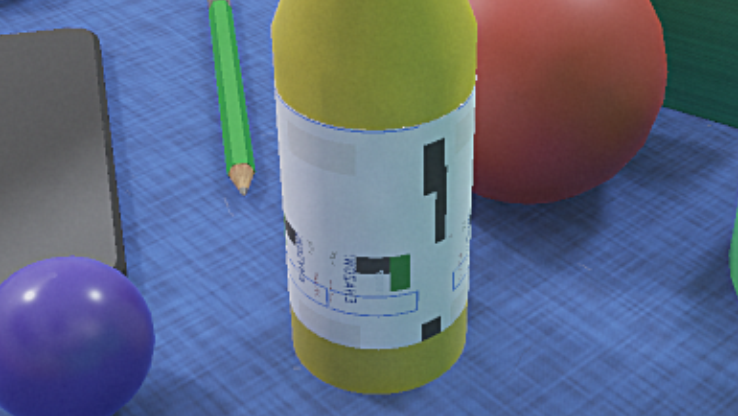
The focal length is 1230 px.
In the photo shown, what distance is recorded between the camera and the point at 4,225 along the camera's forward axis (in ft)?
1.152

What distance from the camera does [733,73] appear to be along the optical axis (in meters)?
0.390

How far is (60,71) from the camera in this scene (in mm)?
420

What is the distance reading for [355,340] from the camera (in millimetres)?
296

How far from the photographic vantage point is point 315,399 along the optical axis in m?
0.305

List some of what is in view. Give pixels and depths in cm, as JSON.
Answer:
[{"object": "ball", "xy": [64, 342], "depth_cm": 27.5}, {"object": "pencil", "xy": [230, 91], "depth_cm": 40.9}]
